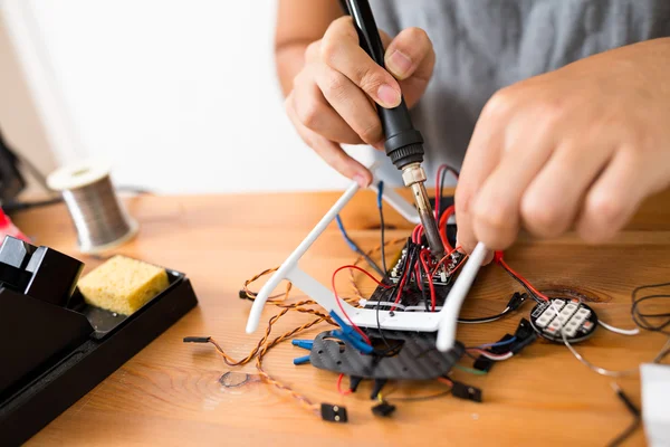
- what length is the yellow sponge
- ~5.3 cm
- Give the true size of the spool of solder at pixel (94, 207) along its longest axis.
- ~7.1 cm
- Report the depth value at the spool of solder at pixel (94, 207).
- ~57.6 cm
